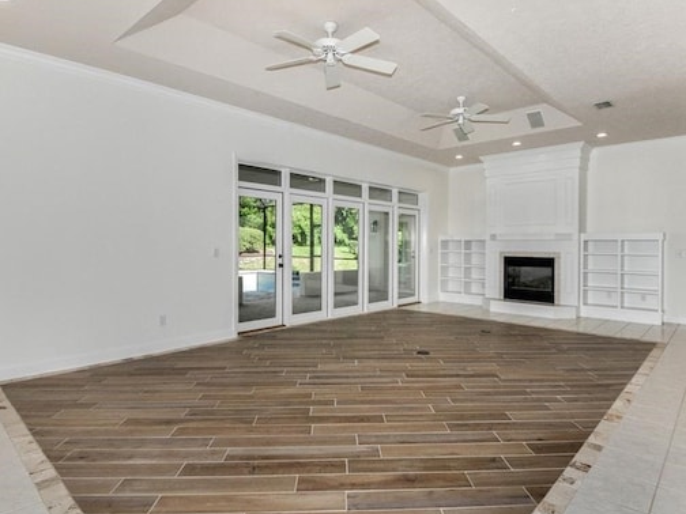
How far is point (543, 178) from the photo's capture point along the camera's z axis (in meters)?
7.75

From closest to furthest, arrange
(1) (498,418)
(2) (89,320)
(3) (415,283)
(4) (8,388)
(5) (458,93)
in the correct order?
(1) (498,418)
(4) (8,388)
(2) (89,320)
(5) (458,93)
(3) (415,283)

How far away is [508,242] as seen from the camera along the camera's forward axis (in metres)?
8.21

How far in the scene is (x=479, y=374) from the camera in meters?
4.14

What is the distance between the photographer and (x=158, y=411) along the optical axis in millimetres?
3307

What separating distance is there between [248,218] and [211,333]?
1.69 m

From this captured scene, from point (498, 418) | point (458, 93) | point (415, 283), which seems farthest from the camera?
point (415, 283)

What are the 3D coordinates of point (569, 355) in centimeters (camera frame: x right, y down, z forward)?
(268, 116, 485)

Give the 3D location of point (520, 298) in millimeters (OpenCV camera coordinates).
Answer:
(3487, 804, 8055)

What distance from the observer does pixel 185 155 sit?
521cm

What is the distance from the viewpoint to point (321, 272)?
7047 millimetres

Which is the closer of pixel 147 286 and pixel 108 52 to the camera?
pixel 108 52

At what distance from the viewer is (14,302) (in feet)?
13.4

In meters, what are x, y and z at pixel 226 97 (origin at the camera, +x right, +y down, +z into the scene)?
(-1.44, -2.01, 5.23)

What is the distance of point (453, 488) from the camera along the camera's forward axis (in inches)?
87.6

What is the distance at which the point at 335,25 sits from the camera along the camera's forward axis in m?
3.87

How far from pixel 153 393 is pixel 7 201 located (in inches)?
90.2

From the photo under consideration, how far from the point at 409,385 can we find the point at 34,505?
272cm

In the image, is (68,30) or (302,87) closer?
(68,30)

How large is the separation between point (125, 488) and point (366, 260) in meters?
5.92

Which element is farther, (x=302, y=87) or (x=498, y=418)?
(x=302, y=87)

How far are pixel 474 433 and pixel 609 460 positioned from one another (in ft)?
2.61

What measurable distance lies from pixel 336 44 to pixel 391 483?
339 centimetres
